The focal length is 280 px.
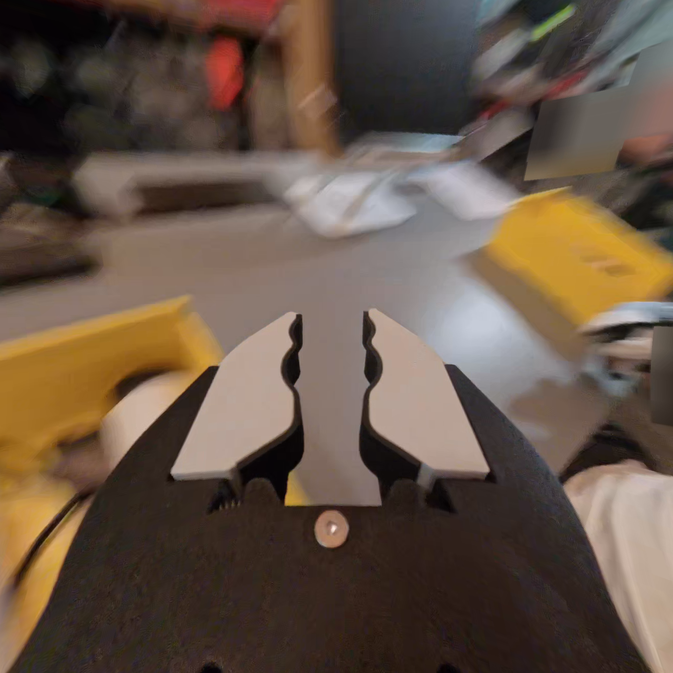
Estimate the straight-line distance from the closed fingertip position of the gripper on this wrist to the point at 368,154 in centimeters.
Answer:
37.4

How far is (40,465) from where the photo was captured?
23.1cm

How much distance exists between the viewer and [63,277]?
1.084ft

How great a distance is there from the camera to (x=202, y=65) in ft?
8.577

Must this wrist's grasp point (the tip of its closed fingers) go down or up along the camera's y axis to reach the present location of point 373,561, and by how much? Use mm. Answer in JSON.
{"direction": "down", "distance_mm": 46}

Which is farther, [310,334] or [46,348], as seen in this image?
[310,334]

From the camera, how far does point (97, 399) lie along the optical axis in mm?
247

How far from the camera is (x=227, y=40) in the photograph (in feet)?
4.829

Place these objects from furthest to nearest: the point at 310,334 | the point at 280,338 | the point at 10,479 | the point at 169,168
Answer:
1. the point at 169,168
2. the point at 310,334
3. the point at 10,479
4. the point at 280,338

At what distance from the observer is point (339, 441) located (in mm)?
304

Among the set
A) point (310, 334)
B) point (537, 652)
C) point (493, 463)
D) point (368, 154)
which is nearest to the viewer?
point (537, 652)

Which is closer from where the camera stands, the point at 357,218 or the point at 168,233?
the point at 168,233

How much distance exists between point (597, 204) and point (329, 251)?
13.371 ft

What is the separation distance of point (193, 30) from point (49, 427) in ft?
6.918

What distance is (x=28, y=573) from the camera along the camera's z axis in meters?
0.195

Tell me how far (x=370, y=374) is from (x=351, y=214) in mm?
529

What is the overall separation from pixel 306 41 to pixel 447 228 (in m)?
0.438

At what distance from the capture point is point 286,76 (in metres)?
3.078

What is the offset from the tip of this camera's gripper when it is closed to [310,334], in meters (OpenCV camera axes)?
(-0.033, 0.007, 0.231)

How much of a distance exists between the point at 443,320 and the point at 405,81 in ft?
1.140

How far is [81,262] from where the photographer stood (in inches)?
12.93

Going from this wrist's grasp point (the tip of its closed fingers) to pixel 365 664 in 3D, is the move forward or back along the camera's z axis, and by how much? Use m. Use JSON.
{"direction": "back", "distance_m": 0.107}

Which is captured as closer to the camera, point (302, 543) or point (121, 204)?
point (302, 543)

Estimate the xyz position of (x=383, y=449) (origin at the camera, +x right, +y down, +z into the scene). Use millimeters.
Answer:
(12, 27, 69)

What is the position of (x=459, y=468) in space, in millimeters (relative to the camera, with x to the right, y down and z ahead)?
(28, 30, 63)

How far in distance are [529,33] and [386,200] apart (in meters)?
3.443

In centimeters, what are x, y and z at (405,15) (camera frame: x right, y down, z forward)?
(9.0, -41.5, 36.5)
